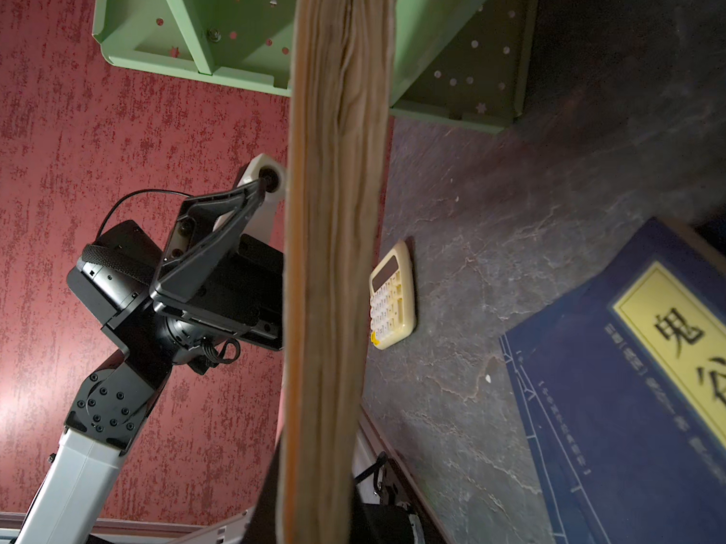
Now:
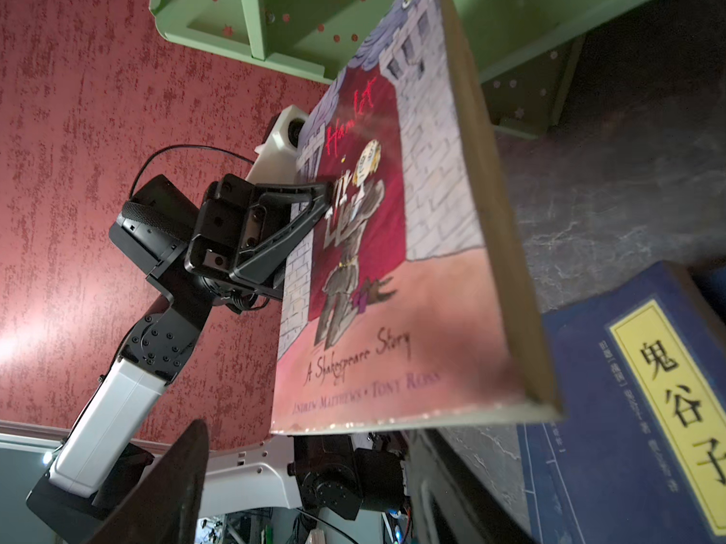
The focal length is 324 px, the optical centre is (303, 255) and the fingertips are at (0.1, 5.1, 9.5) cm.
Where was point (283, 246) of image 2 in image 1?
[213, 250]
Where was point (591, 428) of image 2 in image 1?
[617, 438]
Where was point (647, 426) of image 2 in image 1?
[684, 421]
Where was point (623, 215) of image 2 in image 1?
[604, 186]
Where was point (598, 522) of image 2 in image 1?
out of view
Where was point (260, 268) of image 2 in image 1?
[188, 280]
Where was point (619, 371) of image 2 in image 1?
[635, 357]
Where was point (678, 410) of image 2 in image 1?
[718, 392]
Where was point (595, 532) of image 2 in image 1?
out of view
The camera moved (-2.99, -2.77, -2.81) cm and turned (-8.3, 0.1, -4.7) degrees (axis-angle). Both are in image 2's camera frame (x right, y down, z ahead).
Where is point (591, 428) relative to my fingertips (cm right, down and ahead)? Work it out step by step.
Match in image 1: (617, 438)
Lens distortion: small, but non-square pixels can throw off triangulation
Depth by eye ≈ 19.8 cm
Right of the camera ≈ 17.7 cm
Down from the camera ≈ 9.9 cm
From the fingertips = (right, down, depth) - fingertips = (17.7, 9.9, 19.8) - (0.1, 5.1, 9.5) = (17.6, 4.8, 10.3) cm
Would the fingertips close on that exact spot? no
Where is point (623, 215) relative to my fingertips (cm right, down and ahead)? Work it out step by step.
Match in image 1: (604, 186)
Lens distortion: small
Corrected for the turn = (604, 186) rotated by (8.3, -0.1, 4.7) degrees = (621, 162)
Disparity in y = 162 - 215 = -53 px
Pixels from centre = 162 - 255 = -93 px
Depth = (focal length × move down - pixels from centre × move ahead) / disparity = (324 × (-2.77) - (-93) × (-2.81)) / (-53) = (-897.48 - 261.33) / (-53) = -1158.81 / (-53) = 21.9 cm
Right of the camera ≈ 21.7 cm
Down from the camera ≈ -2.5 cm
From the fingertips = (right, down, depth) - fingertips = (21.7, -2.5, 21.9) - (0.1, 5.1, 9.5) = (21.6, -7.6, 12.4) cm
Would the fingertips close on that exact spot? no
